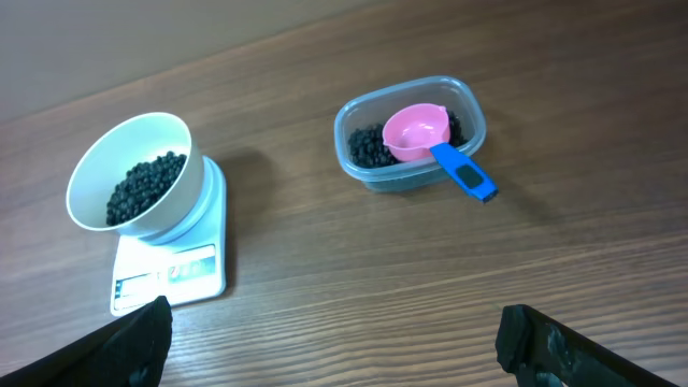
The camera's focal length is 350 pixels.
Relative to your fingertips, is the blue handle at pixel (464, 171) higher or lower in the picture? higher
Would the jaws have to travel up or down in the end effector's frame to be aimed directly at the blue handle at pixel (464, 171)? down
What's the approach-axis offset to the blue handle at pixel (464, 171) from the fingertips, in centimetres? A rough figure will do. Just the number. 23
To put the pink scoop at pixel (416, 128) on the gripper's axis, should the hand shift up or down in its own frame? down
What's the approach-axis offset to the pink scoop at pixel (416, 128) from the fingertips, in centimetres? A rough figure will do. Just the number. 34
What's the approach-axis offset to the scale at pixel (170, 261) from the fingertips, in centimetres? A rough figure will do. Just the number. 28
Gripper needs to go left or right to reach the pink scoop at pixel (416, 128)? right
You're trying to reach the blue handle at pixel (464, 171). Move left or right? right
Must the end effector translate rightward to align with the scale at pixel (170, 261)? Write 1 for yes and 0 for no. 0
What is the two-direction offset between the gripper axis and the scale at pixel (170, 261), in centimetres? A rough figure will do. 21 to the left / 19 down
